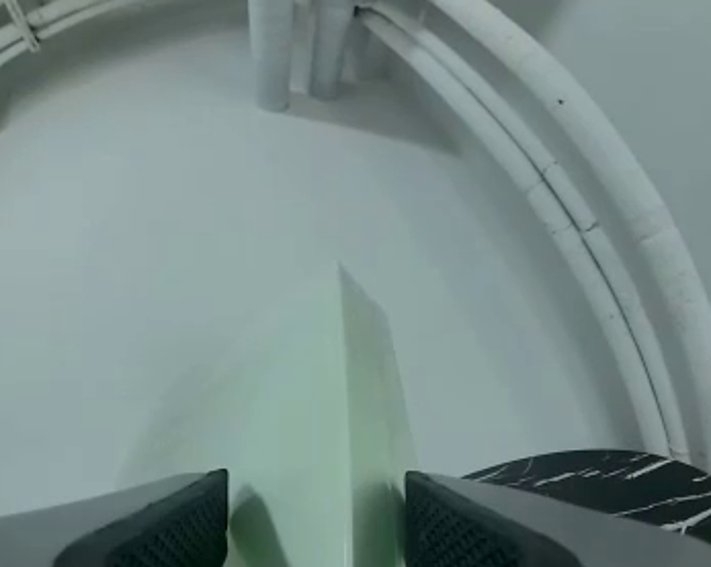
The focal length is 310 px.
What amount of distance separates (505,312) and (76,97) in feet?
5.577

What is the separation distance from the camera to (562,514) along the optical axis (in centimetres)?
5.0

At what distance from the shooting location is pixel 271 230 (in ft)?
2.674

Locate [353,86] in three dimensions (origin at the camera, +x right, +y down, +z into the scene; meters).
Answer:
(0.008, -0.738, 1.091)

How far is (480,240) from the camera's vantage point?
959mm

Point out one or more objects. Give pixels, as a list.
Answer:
- table [621,484]

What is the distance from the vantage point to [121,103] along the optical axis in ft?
2.832

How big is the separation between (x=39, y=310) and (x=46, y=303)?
0.99 inches

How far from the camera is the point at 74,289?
0.629 meters

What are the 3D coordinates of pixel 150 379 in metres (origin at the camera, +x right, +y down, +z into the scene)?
(-0.481, 0.219, 0.610)

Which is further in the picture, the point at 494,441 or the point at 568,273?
the point at 568,273

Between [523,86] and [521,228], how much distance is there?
473 mm

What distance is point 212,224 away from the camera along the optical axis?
30.79 inches

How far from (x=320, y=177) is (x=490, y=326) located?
25.81 inches

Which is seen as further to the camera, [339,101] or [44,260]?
[339,101]

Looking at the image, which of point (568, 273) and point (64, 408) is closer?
point (64, 408)

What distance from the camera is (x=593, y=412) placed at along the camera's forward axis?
859 millimetres

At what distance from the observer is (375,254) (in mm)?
858
